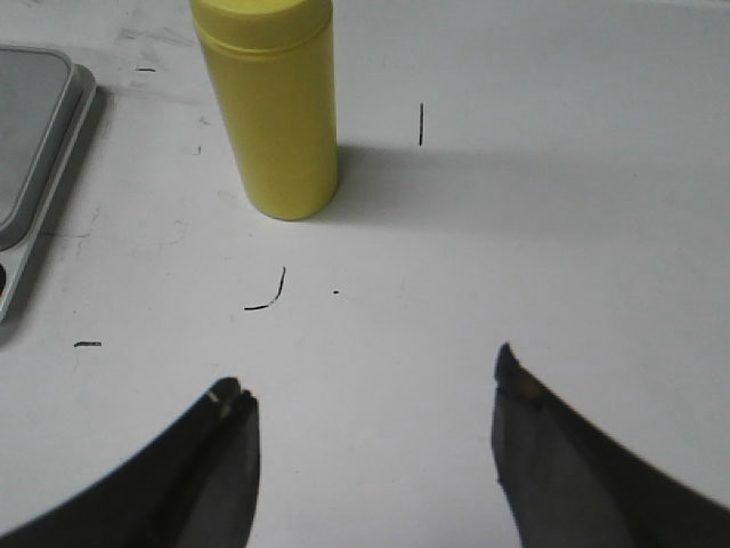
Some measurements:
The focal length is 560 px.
- the scale at pixel (47, 91) gripper-relative location: left: 0.207 m, up: 0.045 m and forward: 0.279 m
- the bottle at pixel (267, 48) depth along approach from the jaw tips: 0.158 m
- Image vertical correction to aim the jaws at the bottle at pixel (267, 48): up
- the bottle at pixel (267, 48) left-right offset from the jaws: left: 0.044 m
